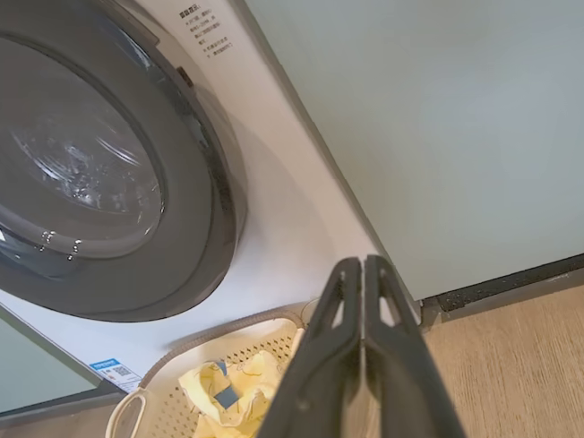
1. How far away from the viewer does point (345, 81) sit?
around 0.419 m
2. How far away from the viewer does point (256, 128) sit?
around 0.465 m
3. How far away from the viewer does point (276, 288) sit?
around 0.619 m
